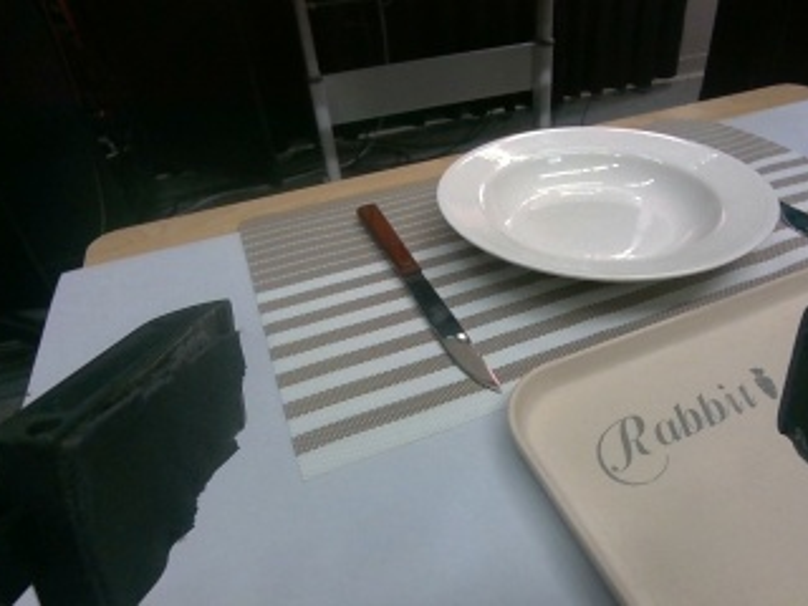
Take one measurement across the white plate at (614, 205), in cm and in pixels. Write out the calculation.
True size ≈ 20.5 cm
Edges: (440, 203), (776, 203)
Size in the image = 776 - 440 = 336 px
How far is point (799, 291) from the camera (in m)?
0.31
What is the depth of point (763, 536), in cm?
19.9
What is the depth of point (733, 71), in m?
1.44
